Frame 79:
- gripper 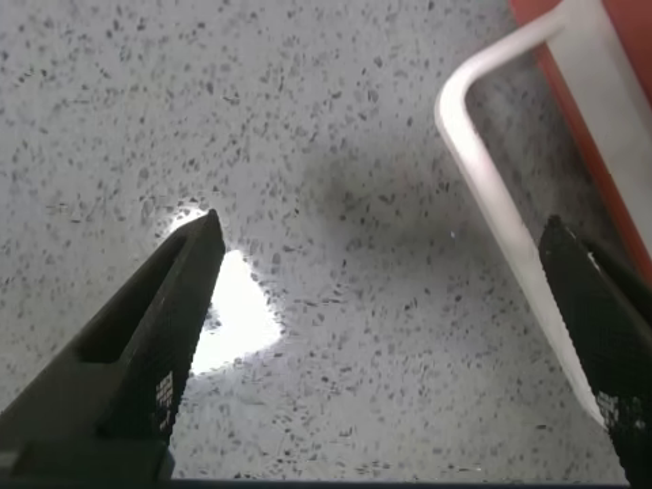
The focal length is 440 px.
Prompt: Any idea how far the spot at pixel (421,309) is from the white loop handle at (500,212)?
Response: 67 mm.

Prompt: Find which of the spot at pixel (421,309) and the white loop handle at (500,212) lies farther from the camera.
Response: The spot at pixel (421,309).

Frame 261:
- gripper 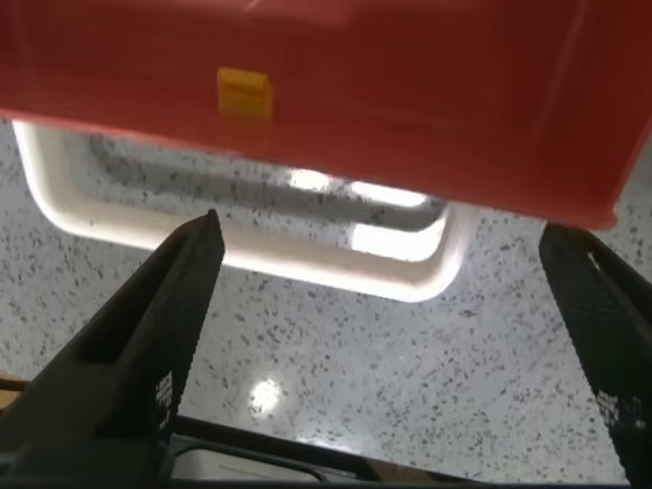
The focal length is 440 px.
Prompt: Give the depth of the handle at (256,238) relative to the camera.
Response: 171 mm.

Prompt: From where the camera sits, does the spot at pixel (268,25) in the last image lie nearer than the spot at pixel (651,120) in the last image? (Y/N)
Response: N.

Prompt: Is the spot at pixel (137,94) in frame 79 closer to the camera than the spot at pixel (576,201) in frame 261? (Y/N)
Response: N.

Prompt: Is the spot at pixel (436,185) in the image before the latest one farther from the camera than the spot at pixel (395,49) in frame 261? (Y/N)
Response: Y.

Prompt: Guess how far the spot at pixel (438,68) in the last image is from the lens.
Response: 146 mm.

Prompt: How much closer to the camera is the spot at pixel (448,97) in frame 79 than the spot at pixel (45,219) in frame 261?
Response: 57 mm.

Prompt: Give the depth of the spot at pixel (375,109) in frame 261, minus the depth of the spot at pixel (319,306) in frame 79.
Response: -48 mm.

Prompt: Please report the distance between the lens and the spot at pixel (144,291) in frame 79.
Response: 95 mm.

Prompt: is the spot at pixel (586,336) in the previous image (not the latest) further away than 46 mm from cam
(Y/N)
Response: Y.

